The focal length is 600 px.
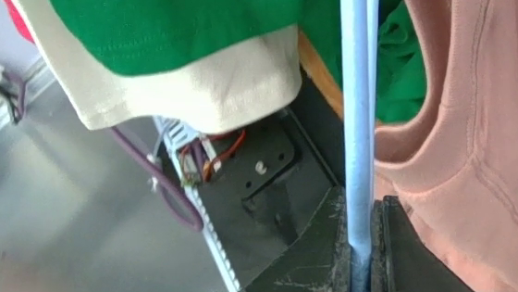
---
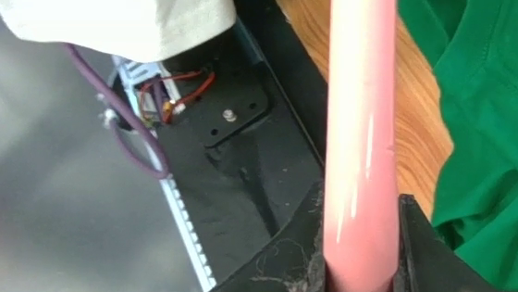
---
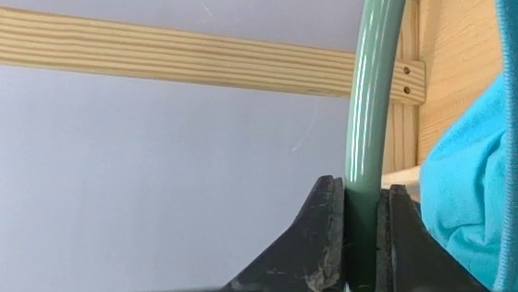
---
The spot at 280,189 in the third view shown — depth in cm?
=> 69.9
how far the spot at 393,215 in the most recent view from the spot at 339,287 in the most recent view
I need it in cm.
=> 3.2
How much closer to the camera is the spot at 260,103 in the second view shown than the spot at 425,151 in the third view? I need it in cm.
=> 9.4
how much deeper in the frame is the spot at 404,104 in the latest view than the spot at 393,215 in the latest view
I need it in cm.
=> 51.4
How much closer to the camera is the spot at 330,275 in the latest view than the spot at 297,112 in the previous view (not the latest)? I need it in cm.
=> 42.5
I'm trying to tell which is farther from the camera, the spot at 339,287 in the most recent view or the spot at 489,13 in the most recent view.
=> spot at 489,13 in the most recent view
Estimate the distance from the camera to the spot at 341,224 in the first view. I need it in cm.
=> 11.2
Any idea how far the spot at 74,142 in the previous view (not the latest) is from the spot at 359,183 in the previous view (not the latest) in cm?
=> 54.4
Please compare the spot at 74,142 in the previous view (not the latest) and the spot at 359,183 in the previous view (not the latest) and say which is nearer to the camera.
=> spot at 359,183 in the previous view (not the latest)
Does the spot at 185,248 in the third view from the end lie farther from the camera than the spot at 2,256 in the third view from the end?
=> no
